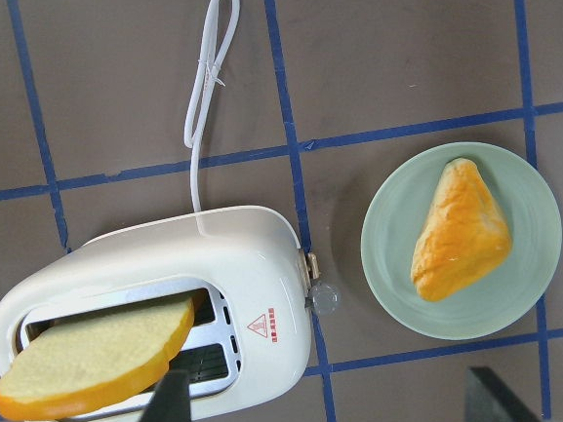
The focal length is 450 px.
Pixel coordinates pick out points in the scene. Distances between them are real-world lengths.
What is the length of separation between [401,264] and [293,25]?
0.262 metres

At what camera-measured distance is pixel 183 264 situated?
306 millimetres

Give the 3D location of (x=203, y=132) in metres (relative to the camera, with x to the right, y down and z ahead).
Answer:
(-0.076, -0.077, 0.441)

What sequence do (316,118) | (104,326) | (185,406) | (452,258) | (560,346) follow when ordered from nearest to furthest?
(185,406) → (104,326) → (452,258) → (316,118) → (560,346)

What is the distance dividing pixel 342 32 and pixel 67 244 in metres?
0.348

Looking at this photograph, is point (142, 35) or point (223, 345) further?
point (142, 35)

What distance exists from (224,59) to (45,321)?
10.90 inches

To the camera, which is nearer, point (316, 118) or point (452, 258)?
point (452, 258)

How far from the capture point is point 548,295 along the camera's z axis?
0.471 meters

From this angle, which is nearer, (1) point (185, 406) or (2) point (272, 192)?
(1) point (185, 406)

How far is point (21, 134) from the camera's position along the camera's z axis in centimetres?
45.2

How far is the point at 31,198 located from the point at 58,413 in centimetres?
28.8

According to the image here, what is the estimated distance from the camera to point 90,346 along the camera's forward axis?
282mm

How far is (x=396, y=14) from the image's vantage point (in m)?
0.431

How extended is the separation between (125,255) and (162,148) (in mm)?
157

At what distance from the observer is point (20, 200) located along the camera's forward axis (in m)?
0.462

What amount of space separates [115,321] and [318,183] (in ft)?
0.765

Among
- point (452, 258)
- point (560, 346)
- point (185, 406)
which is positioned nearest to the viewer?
point (185, 406)

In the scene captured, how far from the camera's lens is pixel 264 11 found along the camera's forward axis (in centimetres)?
43.2

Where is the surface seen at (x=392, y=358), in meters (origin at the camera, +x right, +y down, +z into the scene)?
(0.120, 0.159, 0.483)

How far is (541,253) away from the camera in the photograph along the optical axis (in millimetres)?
449

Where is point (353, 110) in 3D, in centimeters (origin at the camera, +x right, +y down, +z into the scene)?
(7.2, -10.0, 44.5)

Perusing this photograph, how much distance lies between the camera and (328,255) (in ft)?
1.534
